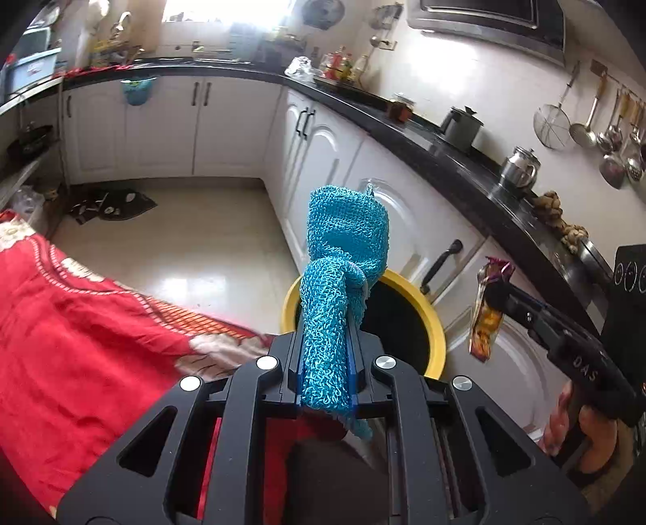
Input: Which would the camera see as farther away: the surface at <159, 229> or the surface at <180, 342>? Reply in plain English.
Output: That would be the surface at <159, 229>.
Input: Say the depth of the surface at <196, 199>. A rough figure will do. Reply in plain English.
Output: The camera is 126 centimeters from the surface at <196, 199>.
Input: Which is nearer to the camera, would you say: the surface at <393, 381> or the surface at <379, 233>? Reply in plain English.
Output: The surface at <393, 381> is the nearer one.
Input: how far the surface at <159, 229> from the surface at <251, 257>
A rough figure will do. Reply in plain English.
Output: About 50 centimeters.
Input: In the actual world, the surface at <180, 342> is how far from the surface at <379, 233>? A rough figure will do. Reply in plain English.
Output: About 20 centimeters apart.
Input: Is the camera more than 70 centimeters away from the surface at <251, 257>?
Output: Yep
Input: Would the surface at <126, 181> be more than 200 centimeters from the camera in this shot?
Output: Nope
